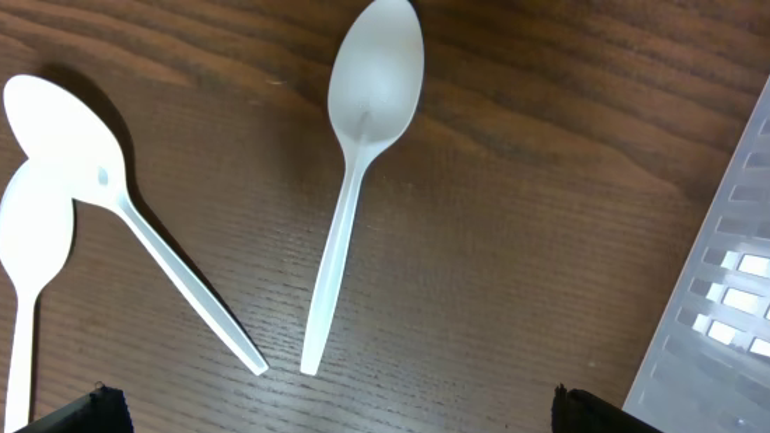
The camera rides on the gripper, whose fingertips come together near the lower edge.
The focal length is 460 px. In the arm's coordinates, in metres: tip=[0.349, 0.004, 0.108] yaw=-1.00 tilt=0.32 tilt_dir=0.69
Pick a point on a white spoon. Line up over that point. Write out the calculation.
White spoon: pixel (34, 224)
Where the gripper would land: (344, 291)
Gap right in the picture ~ -0.148 m
Gap up in the picture ~ 0.031 m
Picture right, in the arm's axes = (cos(yaw), sin(yaw)) = (cos(-1.00), sin(-1.00)) = (0.540, -0.841)
Picture up, in the arm's axes = (-sin(yaw), cos(yaw)) = (0.841, 0.540)
Move = gap right * picture right + gap up * picture up = -0.148 * (0.540, -0.841) + 0.031 * (0.841, 0.540) = (-0.054, 0.141) m
Target = tip + move = (0.349, 0.004) + (-0.054, 0.141) = (0.295, 0.145) m
Length of the move = sqrt((-0.054)**2 + 0.141**2) = 0.151 m
Lined up before the move (within 0.02 m)? 0.151 >= 0.02, so no
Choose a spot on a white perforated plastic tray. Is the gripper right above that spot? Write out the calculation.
White perforated plastic tray: pixel (703, 394)
Where the gripper would land: (344, 291)
Gap right in the picture ~ 0.141 m
Gap up in the picture ~ -0.030 m
Picture right, in the arm's axes = (cos(yaw), sin(yaw)) = (cos(-1.00), sin(-1.00)) = (0.540, -0.841)
Picture up, in the arm's axes = (-sin(yaw), cos(yaw)) = (0.841, 0.540)
Move = gap right * picture right + gap up * picture up = 0.141 * (0.540, -0.841) + (-0.030) * (0.841, 0.540) = (0.051, -0.135) m
Target = tip + move = (0.349, 0.004) + (0.051, -0.135) = (0.400, -0.131) m
Length of the move = sqrt(0.051**2 + (-0.135)**2) = 0.144 m
Lined up (within 0.02 m)? 0.144 >= 0.02, so no
